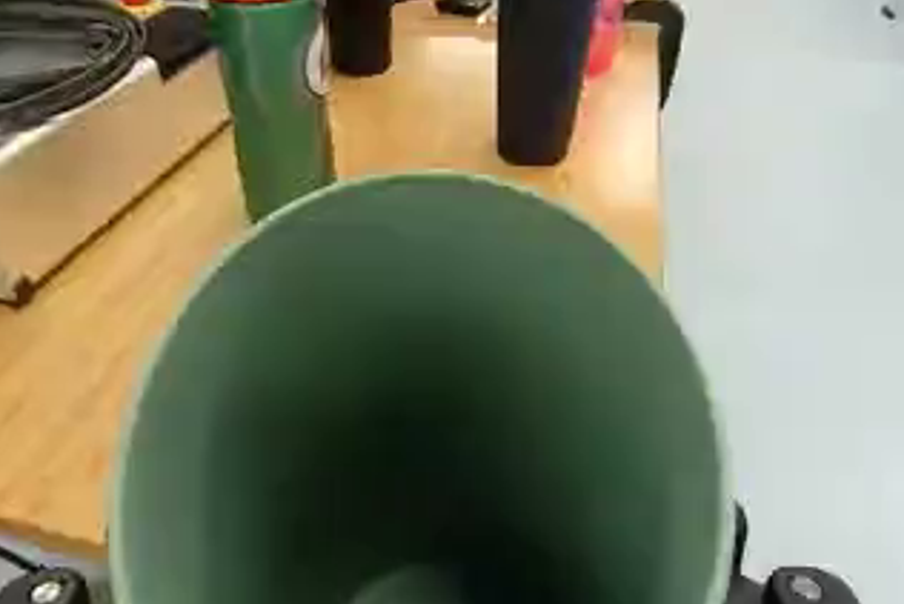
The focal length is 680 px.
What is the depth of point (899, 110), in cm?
236.0
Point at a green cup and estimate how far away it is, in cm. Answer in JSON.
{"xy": [421, 502], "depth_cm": 18.0}
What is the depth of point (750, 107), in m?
2.376
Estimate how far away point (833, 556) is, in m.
1.083
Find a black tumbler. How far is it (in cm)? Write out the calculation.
Location: (550, 70)
Endpoints: (499, 58), (590, 58)
Size in pixels = 590 - 499 = 91 px
Actual size ~ 7.6 cm
Distance = focal length * actual size / size in pixels = 680 * 7.6 / 91 = 56.8 cm
